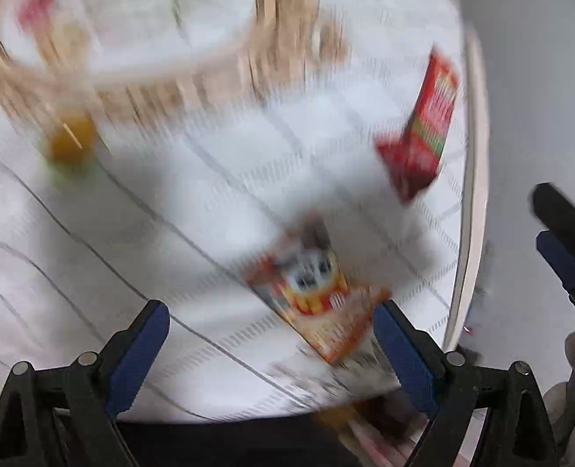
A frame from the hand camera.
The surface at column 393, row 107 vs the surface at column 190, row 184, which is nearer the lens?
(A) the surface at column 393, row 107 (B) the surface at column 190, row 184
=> (B) the surface at column 190, row 184
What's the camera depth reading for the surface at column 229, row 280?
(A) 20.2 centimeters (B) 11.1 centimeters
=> (A) 20.2 centimeters
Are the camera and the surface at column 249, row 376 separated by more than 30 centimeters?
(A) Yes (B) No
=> (B) No
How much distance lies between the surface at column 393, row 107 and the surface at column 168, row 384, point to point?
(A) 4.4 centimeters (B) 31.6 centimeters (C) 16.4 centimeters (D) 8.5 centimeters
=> (B) 31.6 centimeters
